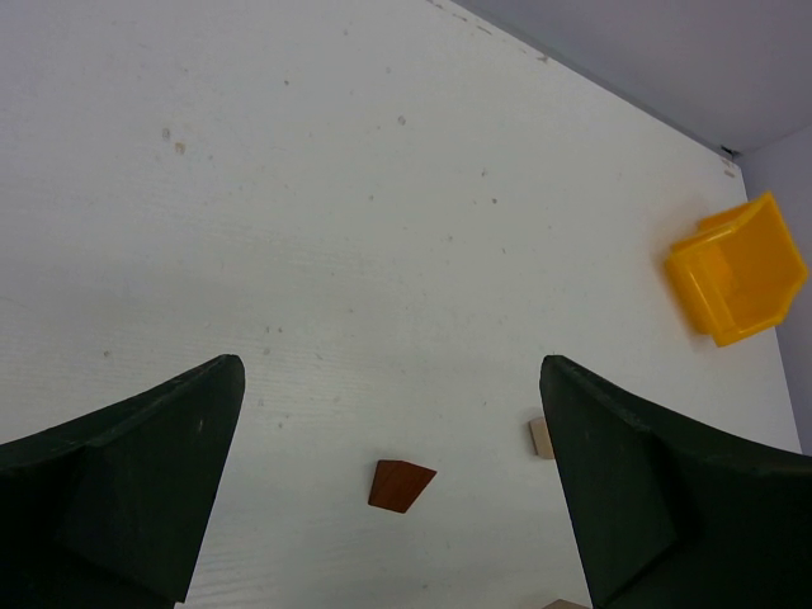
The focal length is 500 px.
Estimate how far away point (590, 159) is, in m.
0.553
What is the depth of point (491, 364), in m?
0.410
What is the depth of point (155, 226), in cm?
28.8
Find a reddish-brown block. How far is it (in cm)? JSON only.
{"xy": [399, 482], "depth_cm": 32.2}
